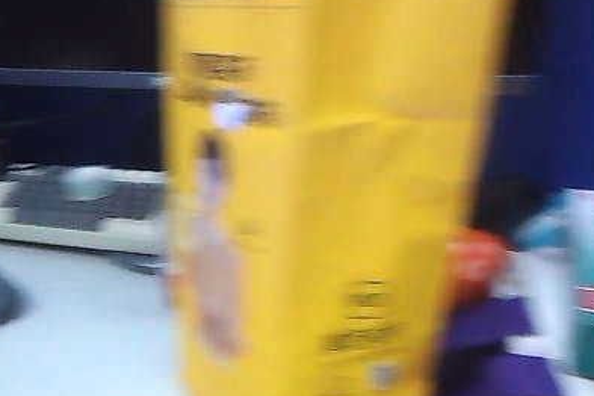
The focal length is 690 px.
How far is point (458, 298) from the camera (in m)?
0.474
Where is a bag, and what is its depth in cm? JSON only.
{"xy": [330, 59], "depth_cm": 28.6}
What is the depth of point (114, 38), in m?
0.645
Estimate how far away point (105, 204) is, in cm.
73.2
